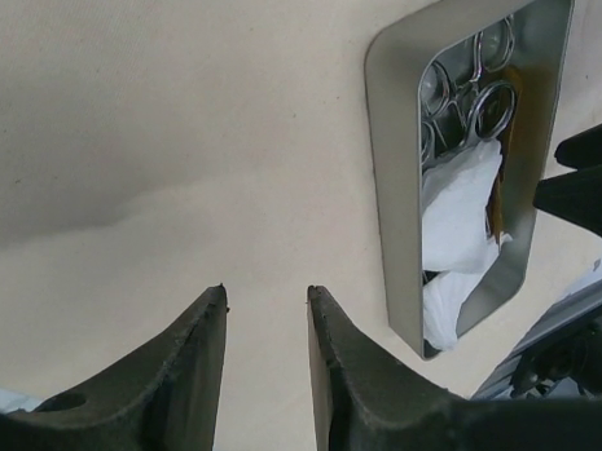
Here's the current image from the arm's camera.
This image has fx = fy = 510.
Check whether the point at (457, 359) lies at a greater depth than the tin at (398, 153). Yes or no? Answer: yes
